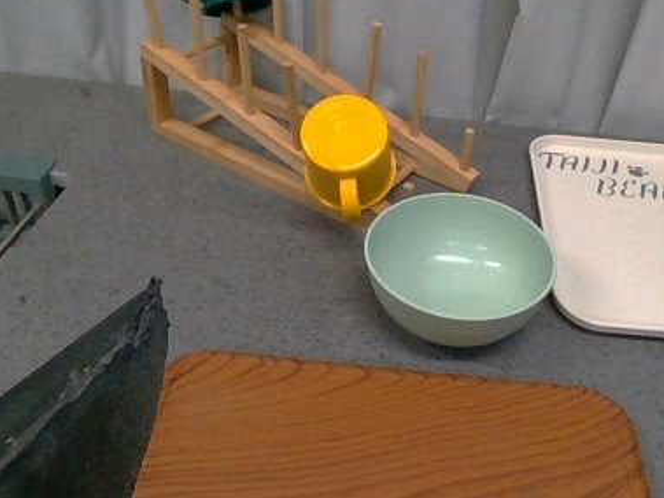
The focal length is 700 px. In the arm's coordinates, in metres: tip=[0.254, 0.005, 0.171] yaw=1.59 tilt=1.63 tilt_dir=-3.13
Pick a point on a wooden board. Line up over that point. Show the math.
Wooden board: pixel (389, 495)
Going straight down, the gripper lands: below the image
Error right in the image ≈ 0.000 m
Error up in the image ≈ 0.184 m
Image right, in the arm's axes = (cos(yaw), sin(yaw)) = (cos(1.59), sin(1.59)) = (-0.019, 1.000)
Image up, in the arm's axes = (-sin(yaw), cos(yaw)) = (-1.000, -0.019)
Move = error right · image right + error up · image up = 0.000 · (-0.019, 1.000) + 0.184 · (-1.000, -0.019) = (-0.184, -0.003) m
New position = tip + move = (0.254, 0.005) + (-0.184, -0.003) = (0.070, 0.002) m
Distance to move = √((-0.184)² + (-0.003)²) = 0.184 m
Lined up to begin with (within 0.02 m)? 0.184 ≥ 0.02, so no
